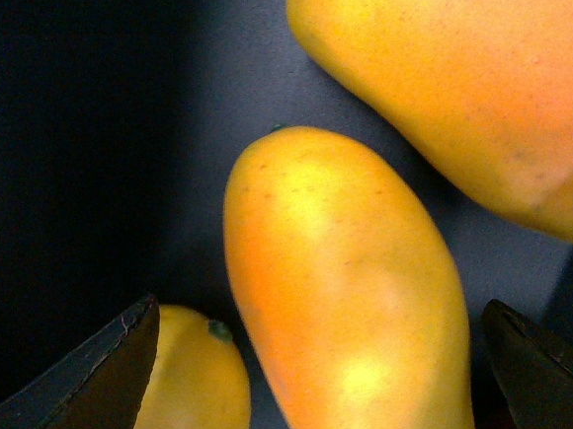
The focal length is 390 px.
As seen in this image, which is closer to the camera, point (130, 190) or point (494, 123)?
point (494, 123)

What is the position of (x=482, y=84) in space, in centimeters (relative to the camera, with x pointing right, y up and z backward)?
(3.6, 2.4, -7.3)

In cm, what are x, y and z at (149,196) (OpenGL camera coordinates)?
(-4.9, 0.6, -14.1)

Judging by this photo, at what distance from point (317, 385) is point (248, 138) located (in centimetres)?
7.9

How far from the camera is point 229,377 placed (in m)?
0.118

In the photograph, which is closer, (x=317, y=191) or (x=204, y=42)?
(x=317, y=191)

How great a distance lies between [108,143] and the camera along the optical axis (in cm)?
13.9

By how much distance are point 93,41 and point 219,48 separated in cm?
4.5

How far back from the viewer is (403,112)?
0.286 ft

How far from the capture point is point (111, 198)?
14.3 centimetres

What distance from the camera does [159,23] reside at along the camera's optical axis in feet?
0.415

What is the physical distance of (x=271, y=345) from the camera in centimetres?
8.9

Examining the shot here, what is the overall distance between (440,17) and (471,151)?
0.027 metres

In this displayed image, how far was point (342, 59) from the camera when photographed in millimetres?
90

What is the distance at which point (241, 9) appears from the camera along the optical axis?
12.1 centimetres

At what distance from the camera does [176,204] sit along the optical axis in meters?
0.139

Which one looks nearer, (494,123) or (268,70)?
(494,123)

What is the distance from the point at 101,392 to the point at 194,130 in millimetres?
86

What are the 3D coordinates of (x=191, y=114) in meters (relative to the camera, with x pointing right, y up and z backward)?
(-0.032, 0.033, -0.131)

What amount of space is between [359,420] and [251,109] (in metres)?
0.093

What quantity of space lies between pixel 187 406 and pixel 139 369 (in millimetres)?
26
